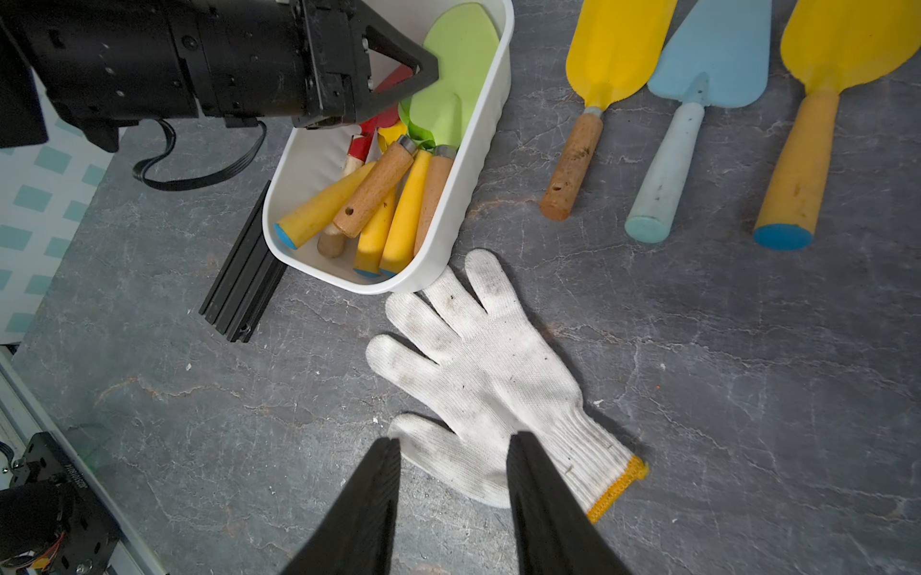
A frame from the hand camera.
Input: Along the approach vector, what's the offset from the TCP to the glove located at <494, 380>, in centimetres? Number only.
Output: 12.4
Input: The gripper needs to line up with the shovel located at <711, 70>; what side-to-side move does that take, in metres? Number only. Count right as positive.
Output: +0.189
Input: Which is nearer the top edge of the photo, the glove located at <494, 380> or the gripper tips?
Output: the glove located at <494, 380>
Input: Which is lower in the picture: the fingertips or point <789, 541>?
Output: point <789, 541>
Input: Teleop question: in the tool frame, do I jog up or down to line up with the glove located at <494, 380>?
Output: down
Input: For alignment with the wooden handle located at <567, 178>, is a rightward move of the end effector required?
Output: yes
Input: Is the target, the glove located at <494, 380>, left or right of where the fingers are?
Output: right
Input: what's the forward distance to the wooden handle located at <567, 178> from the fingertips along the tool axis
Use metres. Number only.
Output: 0.176
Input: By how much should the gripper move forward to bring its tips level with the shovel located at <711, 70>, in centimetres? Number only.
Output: 21.6
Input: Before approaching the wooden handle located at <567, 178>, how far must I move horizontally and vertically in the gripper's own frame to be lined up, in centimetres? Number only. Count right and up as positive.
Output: [+8.0, +4.4]
